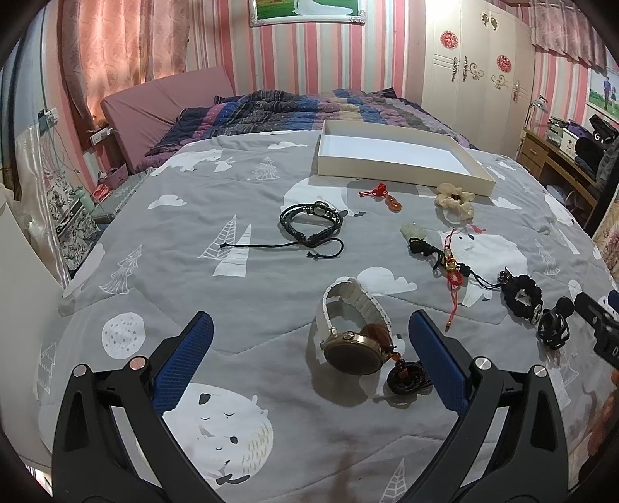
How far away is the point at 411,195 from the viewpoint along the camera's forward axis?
13.04 inches

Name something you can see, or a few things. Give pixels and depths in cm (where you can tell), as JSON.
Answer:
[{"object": "red knot charm", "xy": [382, 187], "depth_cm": 32.1}, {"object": "dark cord pendant", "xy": [408, 378]}, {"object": "folded striped quilt", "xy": [290, 113], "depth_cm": 153.4}, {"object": "cream scrunchie", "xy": [454, 198]}, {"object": "pink headboard cushion", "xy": [163, 105], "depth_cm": 133.1}, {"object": "white-strap watch", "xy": [349, 327]}]

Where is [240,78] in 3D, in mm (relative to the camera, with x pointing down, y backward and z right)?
(-2112, -2371, -860)

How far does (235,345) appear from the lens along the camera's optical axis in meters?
0.18

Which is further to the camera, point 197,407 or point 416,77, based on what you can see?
point 416,77

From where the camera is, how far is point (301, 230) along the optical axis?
27.6 centimetres

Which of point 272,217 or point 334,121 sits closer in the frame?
point 272,217

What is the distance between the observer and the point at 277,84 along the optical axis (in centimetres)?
244.2

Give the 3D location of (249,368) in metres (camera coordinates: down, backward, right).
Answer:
(0.094, -0.163, -0.046)

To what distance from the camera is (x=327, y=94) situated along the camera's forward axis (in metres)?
2.26

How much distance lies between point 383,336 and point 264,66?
10.341 feet

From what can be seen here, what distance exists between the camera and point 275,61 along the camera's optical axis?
2.22 m

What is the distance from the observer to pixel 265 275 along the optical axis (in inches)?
9.03

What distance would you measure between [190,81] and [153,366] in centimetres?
247.3

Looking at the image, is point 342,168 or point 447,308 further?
point 342,168

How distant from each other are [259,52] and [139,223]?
9.745 feet

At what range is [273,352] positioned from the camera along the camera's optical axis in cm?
17.4

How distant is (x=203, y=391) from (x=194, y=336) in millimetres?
100
